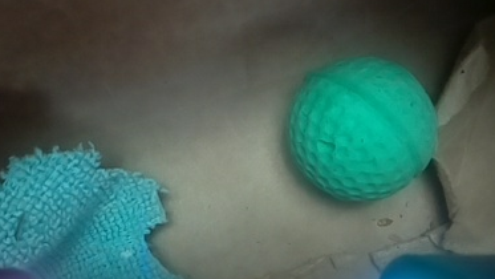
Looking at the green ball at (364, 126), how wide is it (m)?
To grasp the green ball at (364, 126), the gripper must open about 0.04 m.
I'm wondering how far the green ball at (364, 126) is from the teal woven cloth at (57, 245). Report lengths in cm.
A string stretched from the teal woven cloth at (57, 245) to the green ball at (364, 126) would measure 9 cm.
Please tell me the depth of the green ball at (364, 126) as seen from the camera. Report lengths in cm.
From the lens, the green ball at (364, 126) is about 11 cm away.
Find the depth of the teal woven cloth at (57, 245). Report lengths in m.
The teal woven cloth at (57, 245) is at a depth of 0.12 m.
